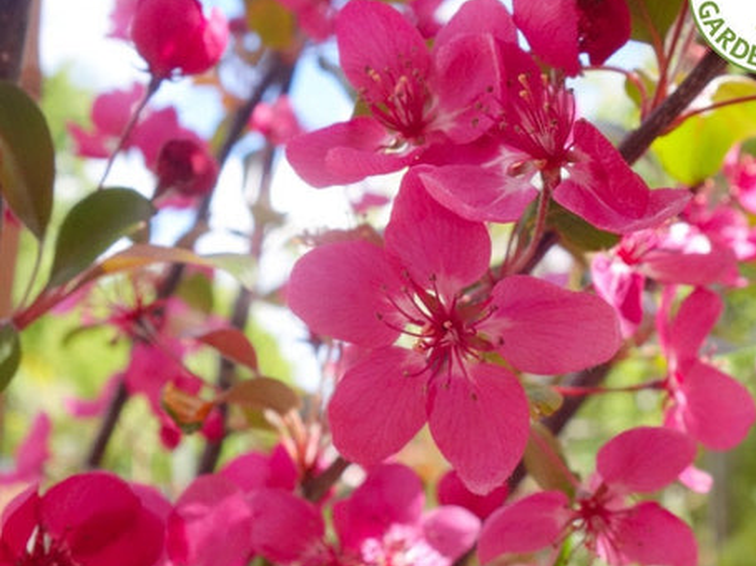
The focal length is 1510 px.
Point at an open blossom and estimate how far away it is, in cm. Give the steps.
Pixel: (441, 339)
Opposite edges: (294, 269), (600, 362)
Span in pixels = sqrt((600 - 294)^2 + (362 - 269)^2) = 320 px
Actual span ≈ 4.1 cm
Depth = focal length * actual span / span in pixels = 1510 * 4.1 / 320 = 19.3 cm
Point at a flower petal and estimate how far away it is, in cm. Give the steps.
Pixel: (550, 326)
Opposite edges: (495, 312), (620, 344)
Span in pixels = sqrt((620 - 495)^2 + (344 - 312)^2) = 129 px
Actual span ≈ 1.6 cm
Depth = focal length * actual span / span in pixels = 1510 * 1.6 / 129 = 18.7 cm
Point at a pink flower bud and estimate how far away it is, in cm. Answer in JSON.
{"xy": [176, 30], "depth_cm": 23.5}
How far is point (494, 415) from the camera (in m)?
0.195
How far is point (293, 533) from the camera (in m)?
0.226
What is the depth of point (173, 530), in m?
0.220
